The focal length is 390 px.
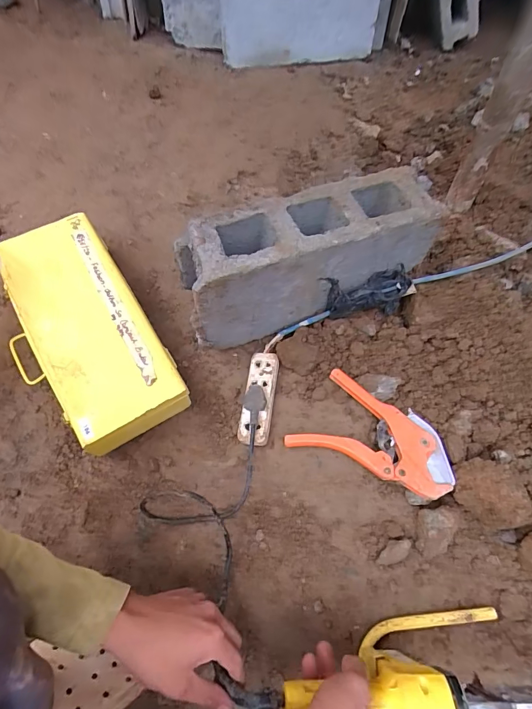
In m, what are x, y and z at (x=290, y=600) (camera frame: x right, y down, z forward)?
(0.032, 0.312, 0.498)

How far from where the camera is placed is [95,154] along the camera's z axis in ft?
2.85

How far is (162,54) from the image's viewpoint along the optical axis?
1.08m

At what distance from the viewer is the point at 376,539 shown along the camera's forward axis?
0.52 metres

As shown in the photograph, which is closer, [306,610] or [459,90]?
[306,610]

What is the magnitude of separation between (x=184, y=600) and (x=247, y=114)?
3.140 feet

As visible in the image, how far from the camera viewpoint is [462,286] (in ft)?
2.04

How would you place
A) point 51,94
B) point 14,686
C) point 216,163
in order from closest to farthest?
point 14,686
point 216,163
point 51,94

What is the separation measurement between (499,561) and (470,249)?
48.9cm

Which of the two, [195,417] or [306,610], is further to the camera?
[195,417]

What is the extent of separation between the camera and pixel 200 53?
3.598 ft

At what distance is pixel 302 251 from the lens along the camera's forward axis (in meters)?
0.53

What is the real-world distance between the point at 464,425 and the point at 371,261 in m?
0.28

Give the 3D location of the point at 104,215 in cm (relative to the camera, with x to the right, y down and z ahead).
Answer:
(-31.5, -27.0, 76.3)

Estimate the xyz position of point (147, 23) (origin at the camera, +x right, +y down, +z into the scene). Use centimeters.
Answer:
(-37.8, -105.6, 125.2)

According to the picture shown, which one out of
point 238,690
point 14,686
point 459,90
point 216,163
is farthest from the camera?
point 459,90

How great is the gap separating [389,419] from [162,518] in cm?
34.5

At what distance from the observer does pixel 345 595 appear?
1.641ft

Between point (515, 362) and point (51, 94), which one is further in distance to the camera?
point (51, 94)

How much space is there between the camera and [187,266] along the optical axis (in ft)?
1.96

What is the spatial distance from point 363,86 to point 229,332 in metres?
0.90

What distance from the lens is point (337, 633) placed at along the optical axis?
482mm

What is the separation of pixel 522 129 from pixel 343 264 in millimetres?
657
